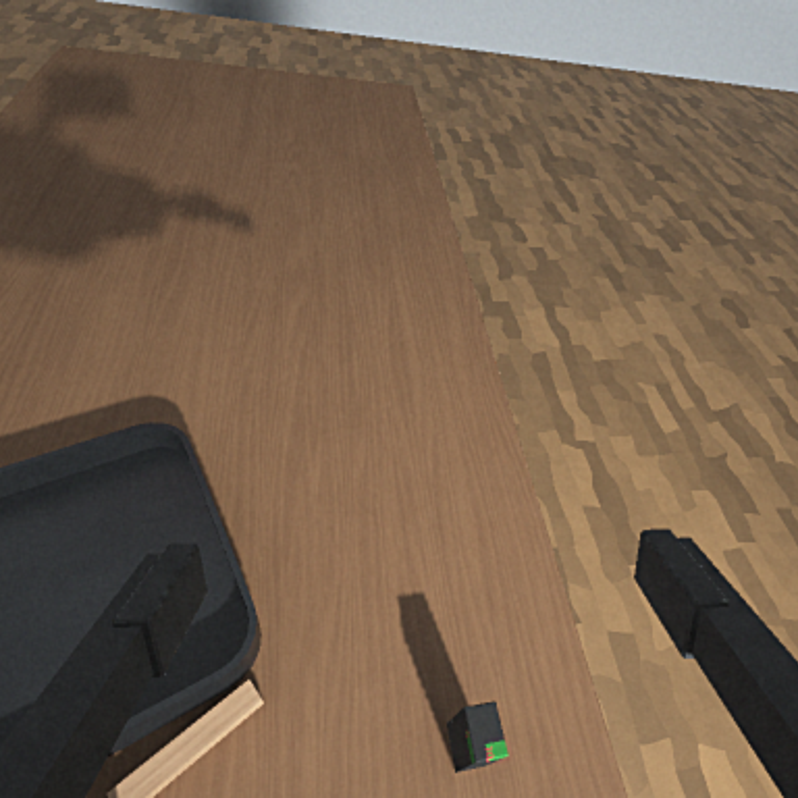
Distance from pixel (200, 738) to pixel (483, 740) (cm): 17.4
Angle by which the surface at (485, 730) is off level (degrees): 0
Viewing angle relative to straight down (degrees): 41
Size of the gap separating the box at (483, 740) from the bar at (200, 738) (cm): 12.4
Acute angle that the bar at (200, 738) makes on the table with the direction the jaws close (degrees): 41
